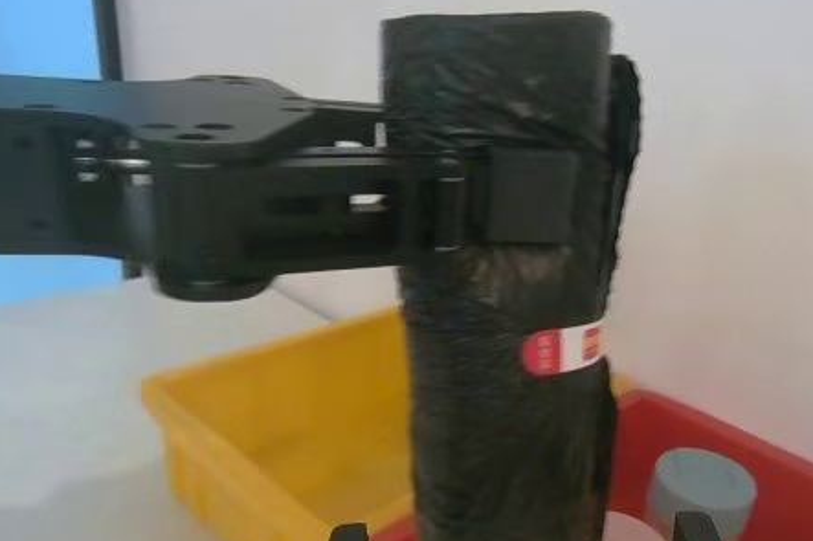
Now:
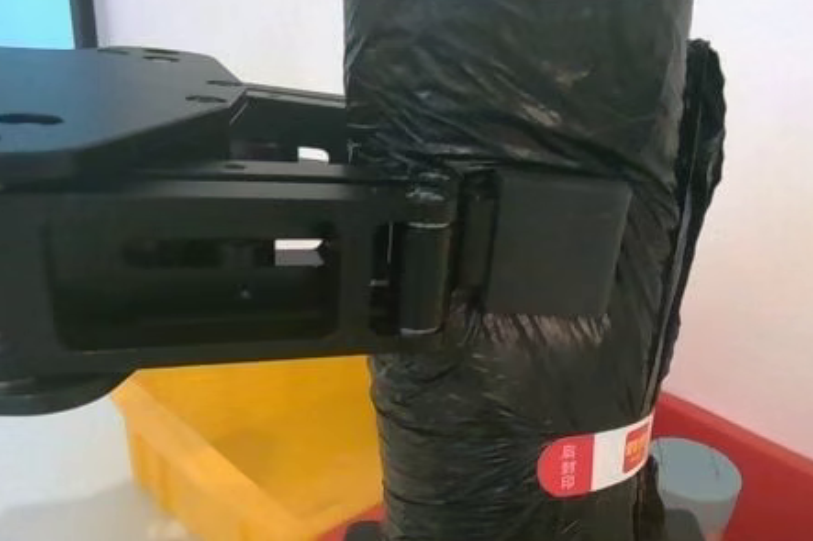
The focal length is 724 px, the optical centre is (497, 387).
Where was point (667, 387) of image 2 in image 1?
[681, 396]
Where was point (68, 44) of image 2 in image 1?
[93, 70]
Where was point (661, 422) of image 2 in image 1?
[676, 433]
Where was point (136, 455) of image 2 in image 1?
[171, 469]
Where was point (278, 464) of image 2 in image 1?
[305, 477]
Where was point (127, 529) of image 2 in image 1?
[164, 540]
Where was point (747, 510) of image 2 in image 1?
[761, 518]
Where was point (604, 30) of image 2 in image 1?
moved
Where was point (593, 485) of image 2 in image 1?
moved
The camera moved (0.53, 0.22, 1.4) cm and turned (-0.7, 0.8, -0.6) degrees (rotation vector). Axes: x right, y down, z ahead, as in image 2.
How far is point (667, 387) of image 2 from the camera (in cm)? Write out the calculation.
Same point in image 1: (681, 396)
Lens distortion: small
Corrected for the turn = (681, 396) rotated by (0.7, -0.8, 0.6) degrees = (670, 389)
Disparity in x = 670 - 667 = 3 px, too small to triangulate
Depth ≈ 43.4 cm
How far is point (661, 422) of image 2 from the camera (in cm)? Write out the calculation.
Same point in image 1: (676, 433)
Lens distortion: small
Corrected for the turn = (676, 433) rotated by (0.7, -0.8, 0.6) degrees = (665, 426)
Disparity in x = 665 - 661 = 4 px, too small to triangulate
Depth ≈ 41.7 cm
